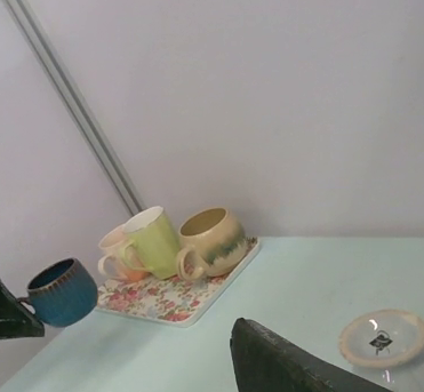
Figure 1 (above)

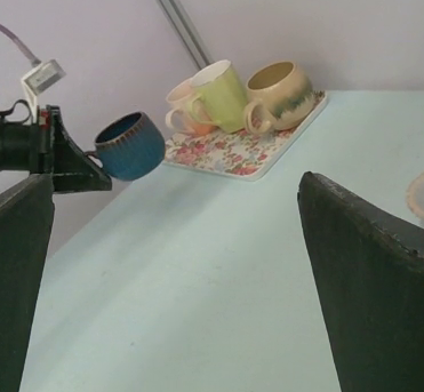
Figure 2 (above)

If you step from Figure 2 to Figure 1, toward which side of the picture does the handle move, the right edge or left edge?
Left edge.
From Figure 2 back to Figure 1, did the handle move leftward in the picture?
Yes.
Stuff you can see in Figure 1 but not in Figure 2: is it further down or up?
Up.
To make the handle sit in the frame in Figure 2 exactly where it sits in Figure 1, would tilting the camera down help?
No.
